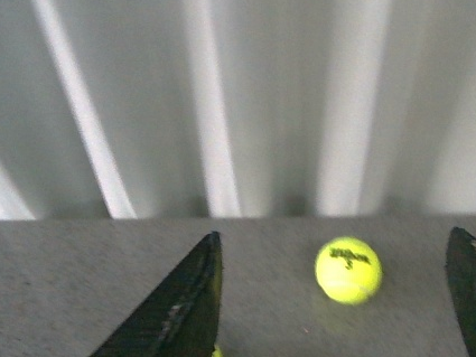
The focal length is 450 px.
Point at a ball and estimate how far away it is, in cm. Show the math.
Pixel: (348, 270)
Edges: (348, 236), (348, 304)
Size in the image = 304 - 236 = 68 px
True size ≈ 7.2 cm
Depth = focal length × true size / size in the image = 450 × 7.2 / 68 = 47.6 cm
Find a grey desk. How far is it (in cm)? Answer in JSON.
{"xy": [40, 282], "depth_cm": 50.0}
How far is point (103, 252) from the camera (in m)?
0.538
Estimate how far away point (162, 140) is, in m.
0.531
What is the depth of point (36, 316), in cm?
46.8
